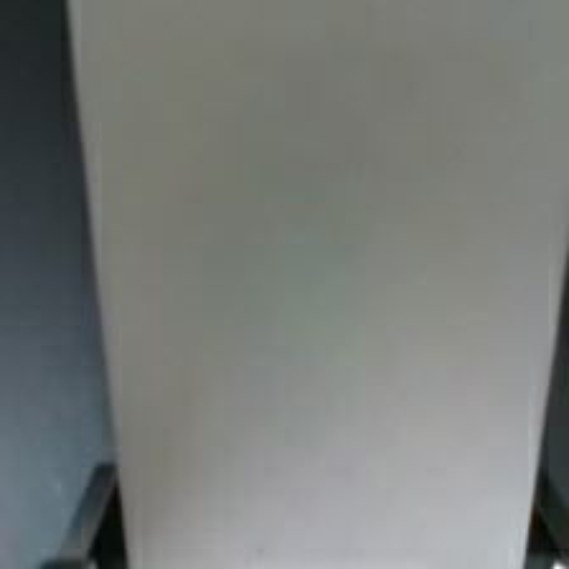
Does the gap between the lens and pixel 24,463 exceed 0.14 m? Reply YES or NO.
YES
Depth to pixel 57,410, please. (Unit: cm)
Around 24.7 cm
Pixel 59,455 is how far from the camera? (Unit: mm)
Around 253 mm
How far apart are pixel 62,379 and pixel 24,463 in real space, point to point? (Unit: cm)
Around 4.3 cm
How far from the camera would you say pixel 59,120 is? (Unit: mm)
Around 215 mm
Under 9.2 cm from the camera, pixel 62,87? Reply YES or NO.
NO
